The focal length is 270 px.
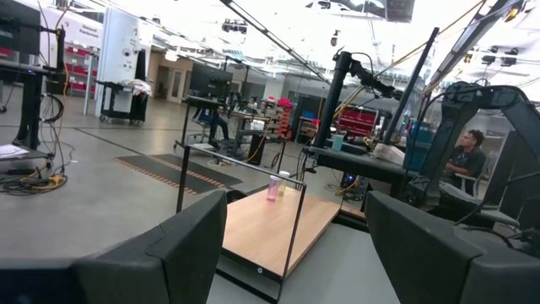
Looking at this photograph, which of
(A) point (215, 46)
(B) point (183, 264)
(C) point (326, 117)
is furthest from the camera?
(A) point (215, 46)

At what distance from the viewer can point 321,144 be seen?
1110mm

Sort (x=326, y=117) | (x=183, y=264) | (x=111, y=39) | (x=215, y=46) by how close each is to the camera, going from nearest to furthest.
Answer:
1. (x=183, y=264)
2. (x=326, y=117)
3. (x=111, y=39)
4. (x=215, y=46)

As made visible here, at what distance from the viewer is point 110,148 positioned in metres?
3.069

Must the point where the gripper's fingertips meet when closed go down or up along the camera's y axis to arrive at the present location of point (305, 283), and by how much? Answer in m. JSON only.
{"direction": "down", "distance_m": 0.219}

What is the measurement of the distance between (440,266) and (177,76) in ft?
17.205

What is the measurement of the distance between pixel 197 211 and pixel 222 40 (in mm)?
4950

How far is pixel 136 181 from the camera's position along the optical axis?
7.932 ft

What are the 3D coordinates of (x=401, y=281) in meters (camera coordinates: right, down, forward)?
(0.039, 0.038, 0.082)

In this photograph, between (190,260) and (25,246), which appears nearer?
(190,260)

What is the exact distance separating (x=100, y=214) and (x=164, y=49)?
367.8 centimetres

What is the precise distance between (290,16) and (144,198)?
11.526ft

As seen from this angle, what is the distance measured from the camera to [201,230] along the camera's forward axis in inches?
3.08

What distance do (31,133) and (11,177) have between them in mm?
419

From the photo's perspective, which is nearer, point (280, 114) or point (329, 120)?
point (329, 120)

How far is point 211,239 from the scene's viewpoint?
0.284 feet

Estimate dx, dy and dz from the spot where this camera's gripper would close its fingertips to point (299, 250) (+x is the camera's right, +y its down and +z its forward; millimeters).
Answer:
(42, 168, 425)

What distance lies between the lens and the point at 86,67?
3.997m

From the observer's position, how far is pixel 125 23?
12.558ft

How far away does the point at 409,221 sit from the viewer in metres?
0.078

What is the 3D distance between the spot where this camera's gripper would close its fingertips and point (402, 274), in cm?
4.4

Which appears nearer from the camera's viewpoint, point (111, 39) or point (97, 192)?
point (97, 192)

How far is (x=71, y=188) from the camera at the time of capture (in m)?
2.086

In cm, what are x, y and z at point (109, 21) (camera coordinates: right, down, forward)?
(-224.0, -182.8, 371.4)

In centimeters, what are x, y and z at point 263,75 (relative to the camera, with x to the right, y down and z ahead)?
(-14.4, -130.9, 452.6)

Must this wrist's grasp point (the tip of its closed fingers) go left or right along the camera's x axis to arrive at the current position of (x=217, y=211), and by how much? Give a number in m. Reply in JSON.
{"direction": "left", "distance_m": 0.029}

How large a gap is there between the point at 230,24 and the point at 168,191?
324.5 centimetres
